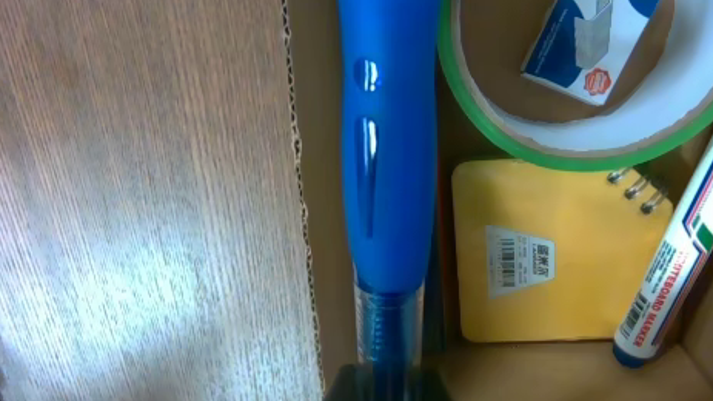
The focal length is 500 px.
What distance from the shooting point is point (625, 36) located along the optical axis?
15.8 cm

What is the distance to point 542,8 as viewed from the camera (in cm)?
17.2

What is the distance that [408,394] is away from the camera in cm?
8.2

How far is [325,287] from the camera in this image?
0.390 feet

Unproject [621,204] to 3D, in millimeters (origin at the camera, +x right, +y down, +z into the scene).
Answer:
(98, 1, 177)

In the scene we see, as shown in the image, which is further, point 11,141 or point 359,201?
point 11,141

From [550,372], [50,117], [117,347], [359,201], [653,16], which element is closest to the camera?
[359,201]

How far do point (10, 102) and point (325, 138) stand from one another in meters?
0.183

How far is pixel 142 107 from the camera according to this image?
217 mm

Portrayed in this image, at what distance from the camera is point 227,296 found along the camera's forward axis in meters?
0.240

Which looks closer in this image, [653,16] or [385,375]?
[385,375]

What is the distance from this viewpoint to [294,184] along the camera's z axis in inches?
8.51

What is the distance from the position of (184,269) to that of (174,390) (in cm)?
7.2

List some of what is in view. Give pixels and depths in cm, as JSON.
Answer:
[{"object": "green tape roll", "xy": [582, 127], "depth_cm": 15.7}, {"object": "blue pen", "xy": [385, 161], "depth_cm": 6.9}, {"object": "yellow spiral notepad", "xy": [544, 255], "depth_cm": 18.9}]

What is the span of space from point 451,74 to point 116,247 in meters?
0.182

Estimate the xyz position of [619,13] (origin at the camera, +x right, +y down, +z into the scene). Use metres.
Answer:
(0.086, -0.061, 0.157)

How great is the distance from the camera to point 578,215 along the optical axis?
182 millimetres

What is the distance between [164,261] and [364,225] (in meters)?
0.191
